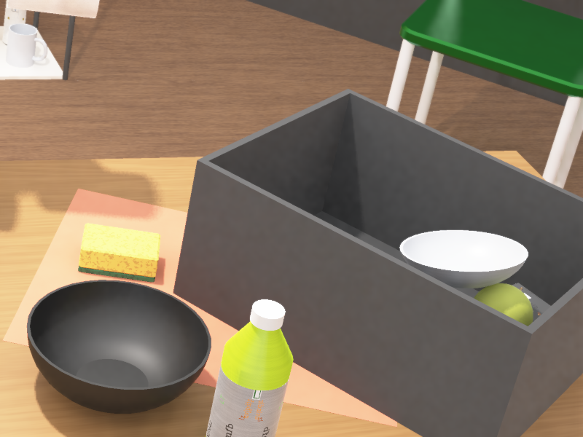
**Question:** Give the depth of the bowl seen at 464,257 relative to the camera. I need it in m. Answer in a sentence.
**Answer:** Judging by eye, the bowl seen at 464,257 is 1.50 m from the camera.

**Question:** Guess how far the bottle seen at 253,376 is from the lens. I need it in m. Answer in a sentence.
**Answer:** The bottle seen at 253,376 appears at a camera distance of 1.26 m.

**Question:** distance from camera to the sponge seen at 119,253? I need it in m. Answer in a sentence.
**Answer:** Looking through the camera, the sponge seen at 119,253 is about 1.55 m away.

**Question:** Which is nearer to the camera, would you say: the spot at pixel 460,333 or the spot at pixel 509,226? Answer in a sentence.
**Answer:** Of the two, the spot at pixel 460,333 and the spot at pixel 509,226, the one nearest the camera is the spot at pixel 460,333.

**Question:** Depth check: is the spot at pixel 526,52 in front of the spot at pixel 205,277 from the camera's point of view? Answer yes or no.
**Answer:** no

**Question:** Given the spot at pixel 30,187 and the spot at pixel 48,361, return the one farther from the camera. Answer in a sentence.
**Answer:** From the camera's viewpoint, the farther of the spot at pixel 30,187 and the spot at pixel 48,361 is the spot at pixel 30,187.

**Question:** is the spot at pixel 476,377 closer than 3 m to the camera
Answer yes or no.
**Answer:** yes

